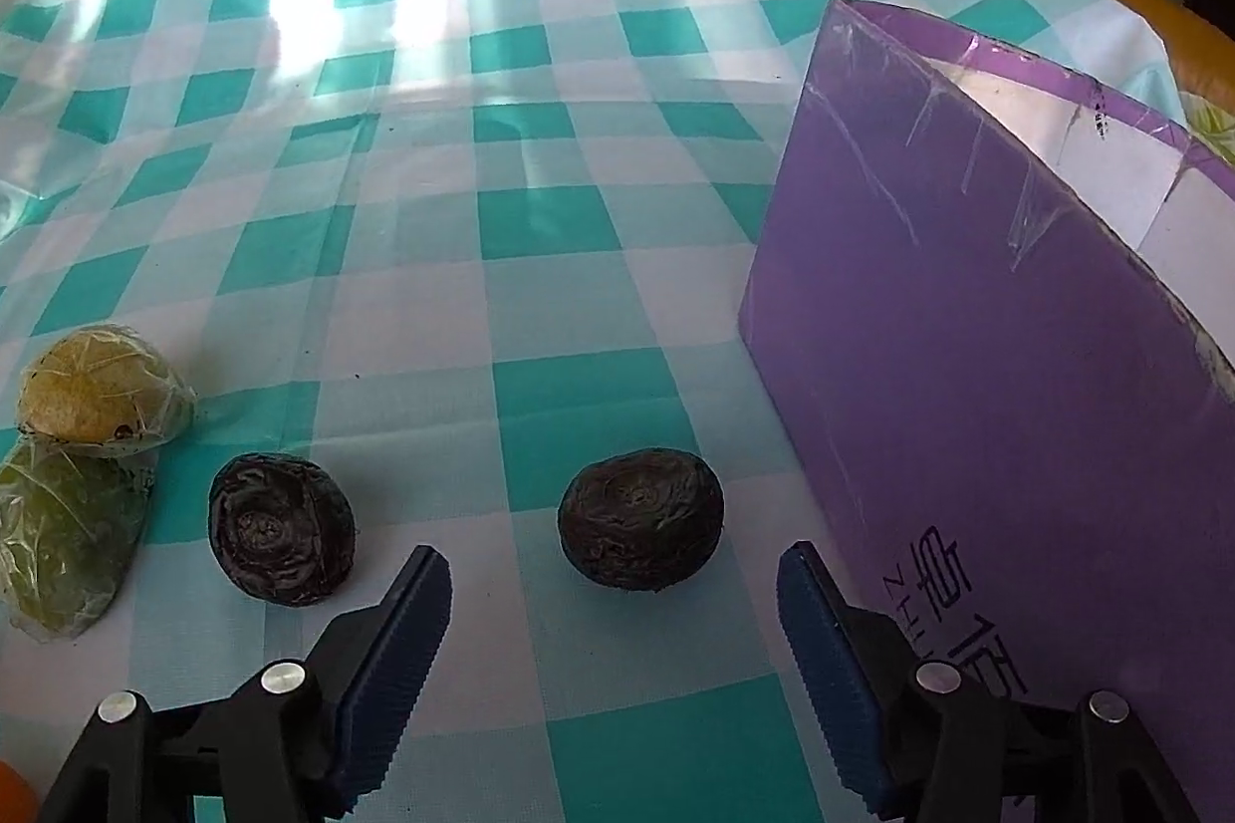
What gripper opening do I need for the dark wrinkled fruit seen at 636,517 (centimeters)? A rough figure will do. 4
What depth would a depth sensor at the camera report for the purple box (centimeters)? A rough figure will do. 8
